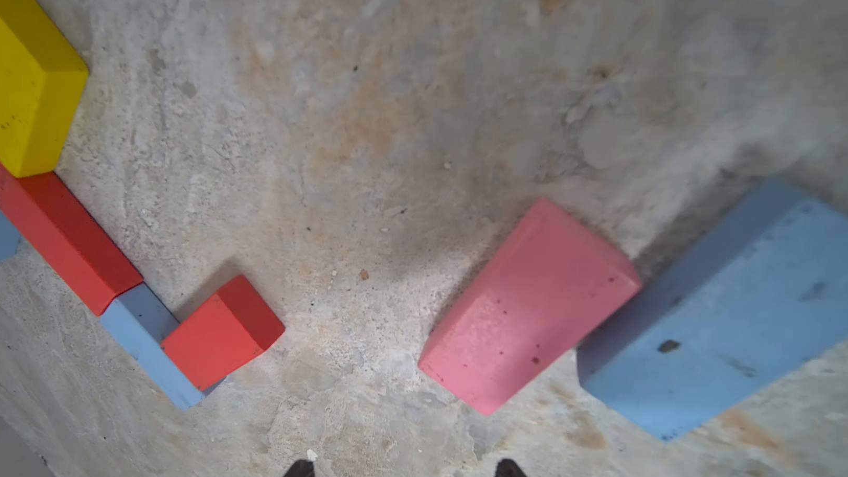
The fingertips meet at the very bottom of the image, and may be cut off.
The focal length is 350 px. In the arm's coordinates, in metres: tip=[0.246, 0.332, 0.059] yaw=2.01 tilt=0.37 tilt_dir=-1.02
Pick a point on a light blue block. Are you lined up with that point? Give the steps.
Light blue block: pixel (788, 277)
Where the gripper would land: (436, 389)
Error right in the image ≈ 0.072 m
Error up in the image ≈ 0.055 m
Image right, in the arm's axes = (cos(yaw), sin(yaw)) = (cos(2.01), sin(2.01)) = (-0.425, 0.905)
Image up, in the arm's axes = (-sin(yaw), cos(yaw)) = (-0.905, -0.425)
Move = error right * image right + error up * image up = 0.072 * (-0.425, 0.905) + 0.055 * (-0.905, -0.425) = (-0.080, 0.042) m
Target = tip + move = (0.246, 0.332) + (-0.080, 0.042) = (0.166, 0.374) m
Distance to move = sqrt((-0.080)^2 + 0.042^2) = 0.090 m
Lined up (within 0.02 m)? 0.090 >= 0.02, so no
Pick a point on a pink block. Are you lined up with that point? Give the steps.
Pink block: pixel (557, 279)
Where the gripper would land: (436, 389)
Error right in the image ≈ 0.029 m
Error up in the image ≈ 0.046 m
Image right, in the arm's axes = (cos(yaw), sin(yaw)) = (cos(2.01), sin(2.01)) = (-0.425, 0.905)
Image up, in the arm's axes = (-sin(yaw), cos(yaw)) = (-0.905, -0.425)
Move = error right * image right + error up * image up = 0.029 * (-0.425, 0.905) + 0.046 * (-0.905, -0.425) = (-0.054, 0.007) m
Target = tip + move = (0.246, 0.332) + (-0.054, 0.007) = (0.192, 0.339) m
Distance to move = sqrt((-0.054)^2 + 0.007^2) = 0.054 m
Lined up (within 0.02 m)? 0.054 >= 0.02, so no
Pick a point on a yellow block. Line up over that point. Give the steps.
Yellow block: pixel (24, 72)
Where the gripper would land: (436, 389)
Error right in the image ≈ -0.150 m
Error up in the image ≈ 0.087 m
Image right, in the arm's axes = (cos(yaw), sin(yaw)) = (cos(2.01), sin(2.01)) = (-0.425, 0.905)
Image up, in the arm's axes = (-sin(yaw), cos(yaw)) = (-0.905, -0.425)
Move = error right * image right + error up * image up = -0.150 * (-0.425, 0.905) + 0.087 * (-0.905, -0.425) = (-0.015, -0.173) m
Target = tip + move = (0.246, 0.332) + (-0.015, -0.173) = (0.231, 0.159) m
Distance to move = sqrt((-0.015)^2 + (-0.173)^2) = 0.174 m
Lined up before the move (within 0.02 m)? 0.174 >= 0.02, so no
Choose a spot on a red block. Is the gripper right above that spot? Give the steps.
Red block: pixel (233, 327)
Where the gripper would land: (436, 389)
Error right in the image ≈ -0.085 m
Error up in the image ≈ 0.001 m
Image right, in the arm's axes = (cos(yaw), sin(yaw)) = (cos(2.01), sin(2.01)) = (-0.425, 0.905)
Image up, in the arm's axes = (-sin(yaw), cos(yaw)) = (-0.905, -0.425)
Move = error right * image right + error up * image up = -0.085 * (-0.425, 0.905) + 0.001 * (-0.905, -0.425) = (0.035, -0.077) m
Target = tip + move = (0.246, 0.332) + (0.035, -0.077) = (0.281, 0.255) m
Distance to move = sqrt(0.035^2 + (-0.077)^2) = 0.085 m
Lined up (within 0.02 m)? 0.085 >= 0.02, so no
